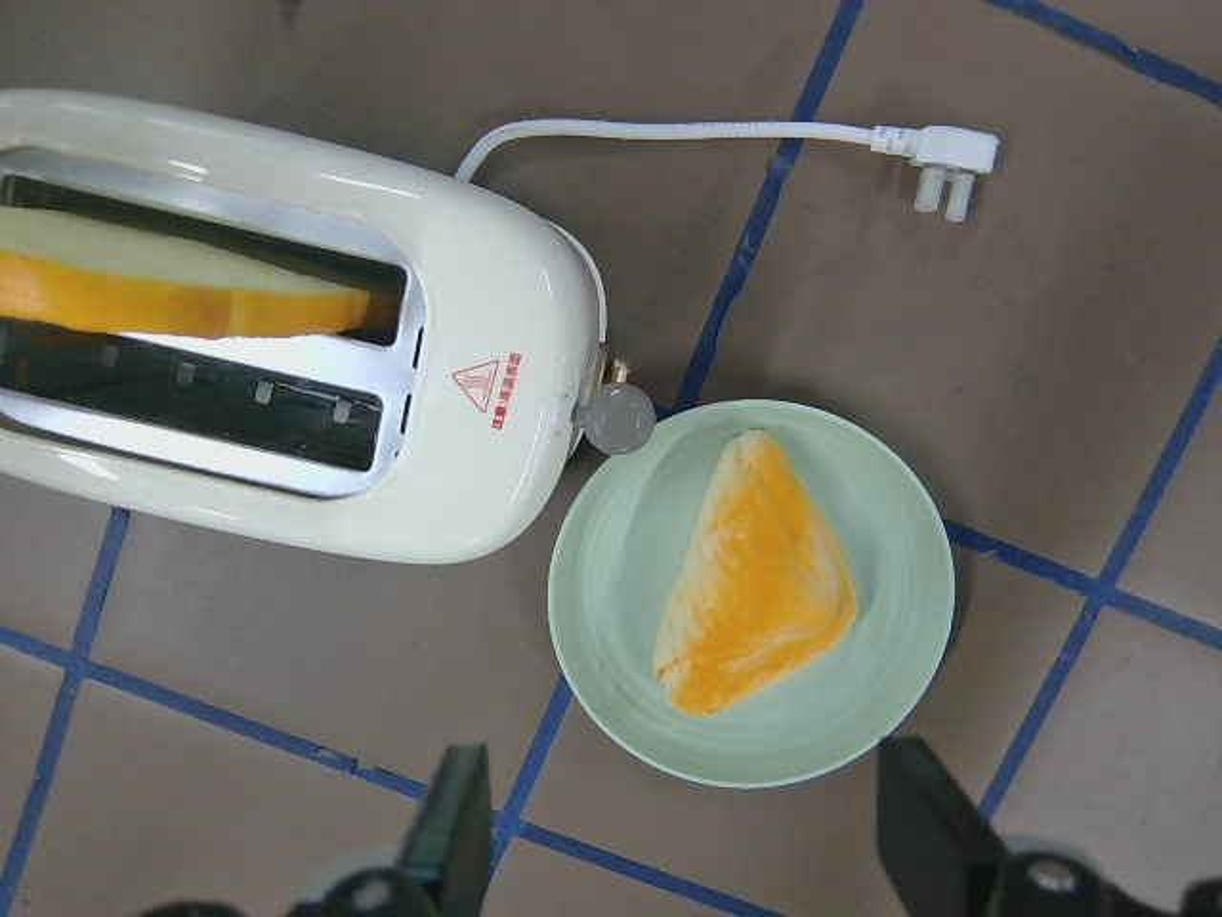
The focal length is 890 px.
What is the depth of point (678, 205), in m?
0.42
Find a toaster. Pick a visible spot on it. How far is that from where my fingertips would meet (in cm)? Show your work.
Where the fingertips would meet: pixel (680, 778), depth ≈ 16.0 cm
Toaster: pixel (413, 440), depth ≈ 28.9 cm
Ahead = object depth − fingertip depth = 28.9 − 16.0 = 12.9 cm
Right of the fingertips ≈ -7.7 cm
Down from the fingertips ≈ -6.4 cm
Distance = √(ahead² + right² + down²) = √(12.9² + (-7.7)² + (-6.4)²) = 16.3 cm
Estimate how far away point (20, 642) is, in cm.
46.9
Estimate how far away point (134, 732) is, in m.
0.48
